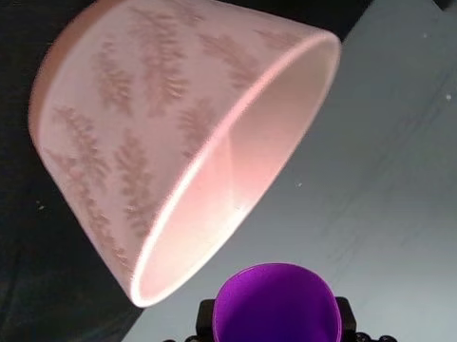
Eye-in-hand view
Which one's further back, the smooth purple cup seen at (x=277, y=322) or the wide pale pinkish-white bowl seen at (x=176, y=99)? The smooth purple cup.
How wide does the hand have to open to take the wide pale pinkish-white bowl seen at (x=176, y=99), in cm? 9.5cm.
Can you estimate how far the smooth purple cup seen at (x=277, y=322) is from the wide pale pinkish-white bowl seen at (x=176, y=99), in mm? 110mm.
